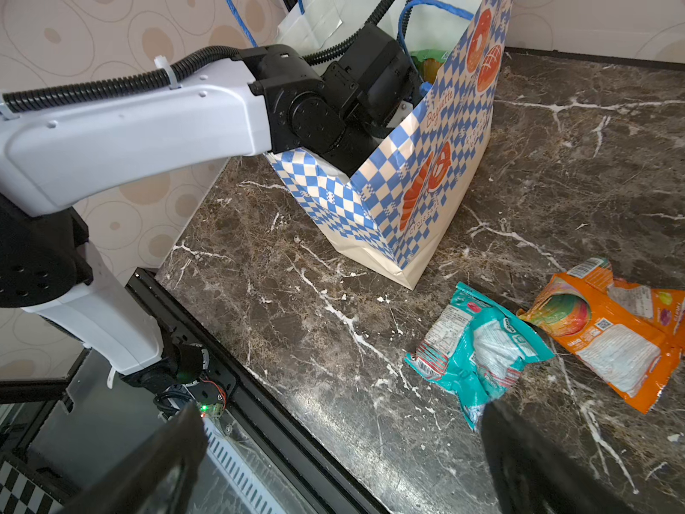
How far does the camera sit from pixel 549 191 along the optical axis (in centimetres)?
42.4

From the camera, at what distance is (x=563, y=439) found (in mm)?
335

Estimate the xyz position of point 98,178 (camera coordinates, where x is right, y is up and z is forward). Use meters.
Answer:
(-0.169, 0.051, 0.199)

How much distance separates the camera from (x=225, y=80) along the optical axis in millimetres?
217

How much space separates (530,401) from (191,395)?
0.53 m

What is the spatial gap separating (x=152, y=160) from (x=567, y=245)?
1.601 feet

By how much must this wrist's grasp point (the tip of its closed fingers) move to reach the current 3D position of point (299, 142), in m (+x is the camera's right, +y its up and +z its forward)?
(-0.039, 0.145, 0.160)

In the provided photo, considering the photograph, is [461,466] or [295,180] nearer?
[295,180]

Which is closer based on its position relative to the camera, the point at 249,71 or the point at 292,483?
the point at 249,71

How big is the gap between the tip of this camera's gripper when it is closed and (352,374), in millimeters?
366

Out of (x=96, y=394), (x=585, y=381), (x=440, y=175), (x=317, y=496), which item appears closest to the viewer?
(x=440, y=175)

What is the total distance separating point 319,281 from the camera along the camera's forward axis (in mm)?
512

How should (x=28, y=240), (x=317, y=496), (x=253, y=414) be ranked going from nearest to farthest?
1. (x=28, y=240)
2. (x=317, y=496)
3. (x=253, y=414)

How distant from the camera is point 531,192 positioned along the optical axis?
1.419 feet

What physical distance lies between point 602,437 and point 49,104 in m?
0.57

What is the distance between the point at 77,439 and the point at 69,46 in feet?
2.26

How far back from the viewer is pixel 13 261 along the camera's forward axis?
0.20 metres

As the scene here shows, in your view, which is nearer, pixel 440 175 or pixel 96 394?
pixel 440 175

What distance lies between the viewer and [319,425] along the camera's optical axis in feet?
1.43

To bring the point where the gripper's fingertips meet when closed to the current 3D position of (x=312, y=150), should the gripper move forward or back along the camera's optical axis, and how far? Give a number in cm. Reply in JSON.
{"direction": "forward", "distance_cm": 16.9}

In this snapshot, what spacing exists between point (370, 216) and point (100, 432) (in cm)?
70.3

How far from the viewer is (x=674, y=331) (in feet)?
1.00

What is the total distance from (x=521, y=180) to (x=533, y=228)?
0.247 feet

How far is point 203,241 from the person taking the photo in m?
0.65

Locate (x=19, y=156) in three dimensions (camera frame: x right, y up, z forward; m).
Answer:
(-0.190, 0.055, 0.169)

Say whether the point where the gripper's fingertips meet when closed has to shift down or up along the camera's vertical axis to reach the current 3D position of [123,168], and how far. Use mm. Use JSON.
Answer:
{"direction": "up", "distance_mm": 108}

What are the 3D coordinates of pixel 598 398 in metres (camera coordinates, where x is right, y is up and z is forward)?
(0.299, -0.154, 0.335)
